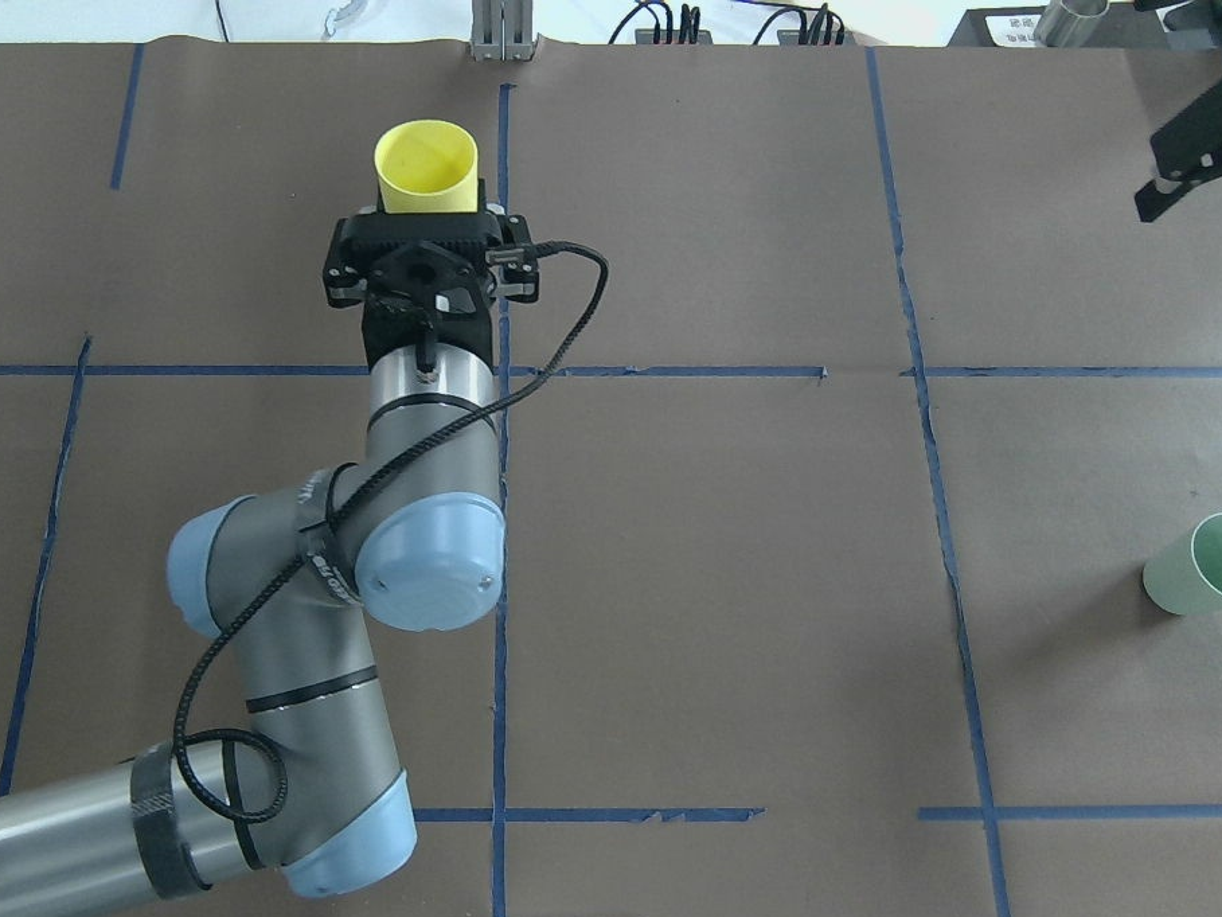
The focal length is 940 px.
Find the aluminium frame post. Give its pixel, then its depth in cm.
(502, 30), 99.3 cm
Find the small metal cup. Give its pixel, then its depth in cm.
(1064, 23), 107.4 cm
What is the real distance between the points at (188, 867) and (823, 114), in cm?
93.8
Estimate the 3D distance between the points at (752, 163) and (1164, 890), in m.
0.748
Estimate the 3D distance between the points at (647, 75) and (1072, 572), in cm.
65.8
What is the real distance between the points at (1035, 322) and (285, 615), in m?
0.789
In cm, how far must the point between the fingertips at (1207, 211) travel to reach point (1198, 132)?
10.2
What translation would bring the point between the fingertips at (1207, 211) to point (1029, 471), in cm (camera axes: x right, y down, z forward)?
3.6, 15.8, 27.6
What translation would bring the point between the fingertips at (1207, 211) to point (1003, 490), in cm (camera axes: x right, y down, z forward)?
1.0, 17.6, 27.1
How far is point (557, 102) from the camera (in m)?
1.014
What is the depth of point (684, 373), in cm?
89.7
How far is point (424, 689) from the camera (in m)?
0.791
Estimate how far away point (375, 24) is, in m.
1.190
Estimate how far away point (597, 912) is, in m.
0.732
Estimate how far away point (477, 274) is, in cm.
50.9
